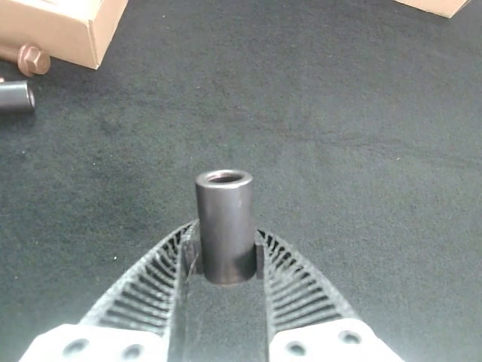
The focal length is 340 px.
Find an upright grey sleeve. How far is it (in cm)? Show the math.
Position in the image: (224, 222)
Opposite edges: (223, 169), (229, 283)
Size in the image = √((229 - 223)² + (283 - 169)²) = 114 px
Real size ≈ 3.9 cm
Depth = focal length · real size / size in the image = 340 · 3.9 / 114 = 11.6 cm
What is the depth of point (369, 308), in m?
0.218
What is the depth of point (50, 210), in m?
0.193
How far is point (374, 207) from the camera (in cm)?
25.0
